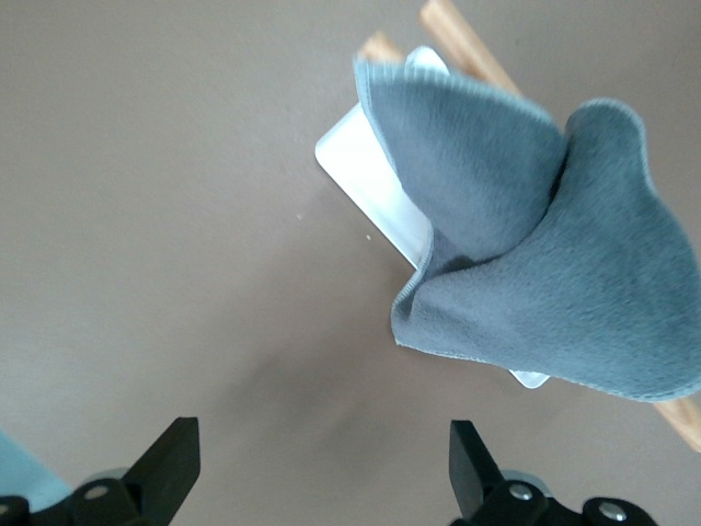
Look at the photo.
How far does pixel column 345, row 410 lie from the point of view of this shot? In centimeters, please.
31.4 cm

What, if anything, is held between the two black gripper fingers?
The gripper is not holding anything.

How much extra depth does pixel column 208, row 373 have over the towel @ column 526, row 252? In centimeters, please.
13.4 cm

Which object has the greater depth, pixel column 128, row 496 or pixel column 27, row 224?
Pixel column 27, row 224

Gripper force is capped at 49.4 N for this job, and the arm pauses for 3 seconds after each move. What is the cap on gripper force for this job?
49.4 N

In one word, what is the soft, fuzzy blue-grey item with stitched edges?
Cloth

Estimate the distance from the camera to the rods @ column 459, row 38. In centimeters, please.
18.8 cm

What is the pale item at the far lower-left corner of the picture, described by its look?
It is a light blue object, only partly in view.

